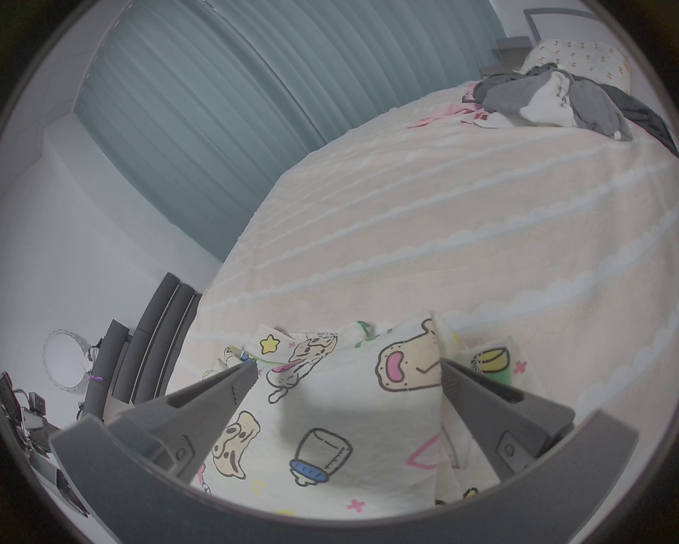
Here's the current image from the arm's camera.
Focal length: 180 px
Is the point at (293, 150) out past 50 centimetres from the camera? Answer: yes
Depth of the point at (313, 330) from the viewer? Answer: 18.1 centimetres
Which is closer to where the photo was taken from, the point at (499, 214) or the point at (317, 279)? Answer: the point at (499, 214)
